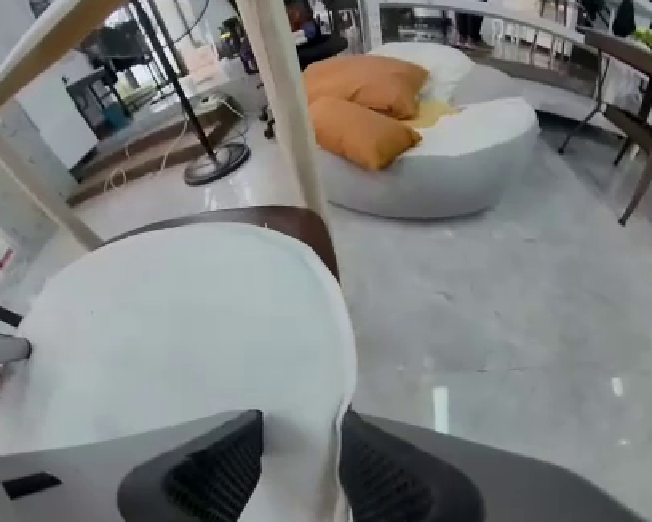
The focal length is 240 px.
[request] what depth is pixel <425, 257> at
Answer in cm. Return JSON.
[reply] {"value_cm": 67.7}
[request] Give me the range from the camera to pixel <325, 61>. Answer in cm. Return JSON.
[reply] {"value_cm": 92.6}
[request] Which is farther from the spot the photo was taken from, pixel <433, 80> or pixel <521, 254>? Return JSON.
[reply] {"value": "pixel <433, 80>"}
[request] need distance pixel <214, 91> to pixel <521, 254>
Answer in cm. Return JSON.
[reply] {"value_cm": 230.4}
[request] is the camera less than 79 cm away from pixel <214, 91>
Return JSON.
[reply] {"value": false}
